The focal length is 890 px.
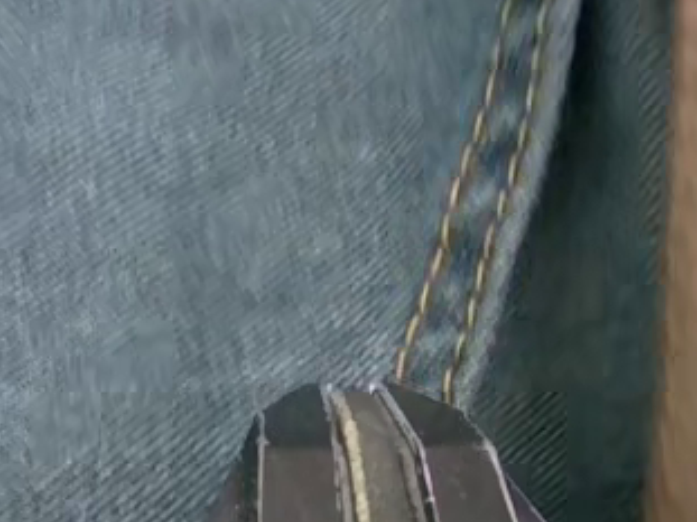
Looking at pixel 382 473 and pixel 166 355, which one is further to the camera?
pixel 166 355

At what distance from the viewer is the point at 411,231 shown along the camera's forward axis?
0.343 ft

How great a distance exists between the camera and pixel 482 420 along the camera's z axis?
98mm

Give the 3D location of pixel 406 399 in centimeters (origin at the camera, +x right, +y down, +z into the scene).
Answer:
(0.5, 1.3, 8.0)

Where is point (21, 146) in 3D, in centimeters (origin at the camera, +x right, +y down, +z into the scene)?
(-3.8, -1.3, 10.2)

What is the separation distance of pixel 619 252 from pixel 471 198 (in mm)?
18

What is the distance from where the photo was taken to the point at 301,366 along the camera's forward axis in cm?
9.8

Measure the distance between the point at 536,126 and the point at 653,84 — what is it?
0.01 m

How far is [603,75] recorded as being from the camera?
0.341ft

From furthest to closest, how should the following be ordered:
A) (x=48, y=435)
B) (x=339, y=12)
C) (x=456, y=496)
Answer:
(x=339, y=12) > (x=48, y=435) > (x=456, y=496)

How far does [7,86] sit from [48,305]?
27 millimetres

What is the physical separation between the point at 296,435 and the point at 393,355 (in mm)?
26

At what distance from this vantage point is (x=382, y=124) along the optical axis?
0.11 metres

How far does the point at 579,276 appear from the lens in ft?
0.33

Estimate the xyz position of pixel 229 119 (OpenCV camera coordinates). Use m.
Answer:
(-0.015, -0.017, 0.107)

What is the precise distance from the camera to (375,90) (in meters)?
0.11

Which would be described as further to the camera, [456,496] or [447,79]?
[447,79]

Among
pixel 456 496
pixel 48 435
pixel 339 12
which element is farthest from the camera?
pixel 339 12

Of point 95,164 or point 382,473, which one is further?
point 95,164

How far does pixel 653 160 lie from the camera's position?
0.10 metres

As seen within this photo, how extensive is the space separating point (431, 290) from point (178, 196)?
32mm

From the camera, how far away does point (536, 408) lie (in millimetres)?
97

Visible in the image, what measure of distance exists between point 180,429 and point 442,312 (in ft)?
0.11
